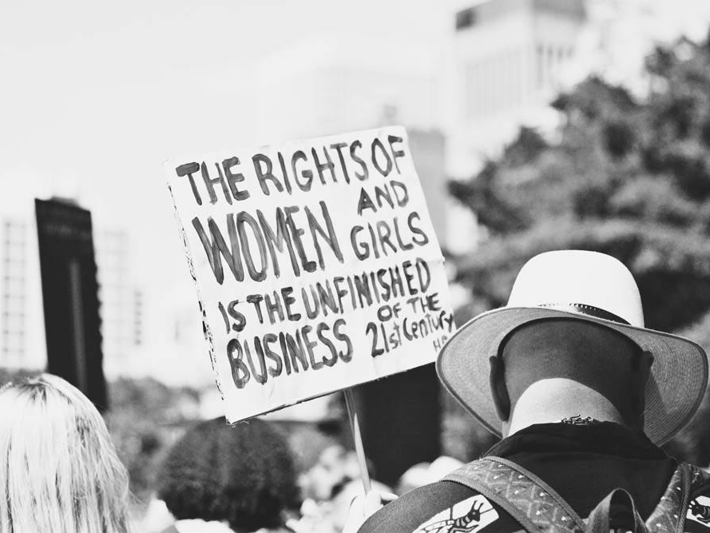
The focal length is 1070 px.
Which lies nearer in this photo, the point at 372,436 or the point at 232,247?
the point at 232,247

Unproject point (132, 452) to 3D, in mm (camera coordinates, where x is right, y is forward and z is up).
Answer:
(-5125, 24604, -4280)

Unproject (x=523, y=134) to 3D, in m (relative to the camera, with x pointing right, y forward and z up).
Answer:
(4.48, 28.58, 3.50)

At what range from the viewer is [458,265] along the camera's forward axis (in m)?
23.8

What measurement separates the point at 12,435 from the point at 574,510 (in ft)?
4.70

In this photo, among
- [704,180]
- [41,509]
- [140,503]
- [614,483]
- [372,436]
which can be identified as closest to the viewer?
[614,483]

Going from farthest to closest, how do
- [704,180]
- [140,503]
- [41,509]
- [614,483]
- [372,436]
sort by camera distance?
[704,180] > [372,436] > [140,503] > [41,509] > [614,483]

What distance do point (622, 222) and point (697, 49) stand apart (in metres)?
3.52

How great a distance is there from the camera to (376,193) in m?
3.57

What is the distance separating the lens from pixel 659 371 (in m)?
2.74

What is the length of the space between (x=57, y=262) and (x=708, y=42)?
17.3 metres

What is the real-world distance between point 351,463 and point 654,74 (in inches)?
558

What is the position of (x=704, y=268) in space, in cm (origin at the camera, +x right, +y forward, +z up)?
(607, 1871, -3)

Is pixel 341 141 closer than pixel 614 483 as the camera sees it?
No

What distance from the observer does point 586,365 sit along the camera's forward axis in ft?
7.52

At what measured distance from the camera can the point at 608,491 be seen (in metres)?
2.06

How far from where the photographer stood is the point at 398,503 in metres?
2.16

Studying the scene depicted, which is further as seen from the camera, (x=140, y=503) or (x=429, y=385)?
(x=429, y=385)

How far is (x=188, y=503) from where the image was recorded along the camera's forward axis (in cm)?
400

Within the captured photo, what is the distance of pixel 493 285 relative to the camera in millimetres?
22542

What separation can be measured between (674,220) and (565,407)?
17727 millimetres

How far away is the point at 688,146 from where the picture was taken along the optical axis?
61.3 feet

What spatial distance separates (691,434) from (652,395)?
56.6 feet
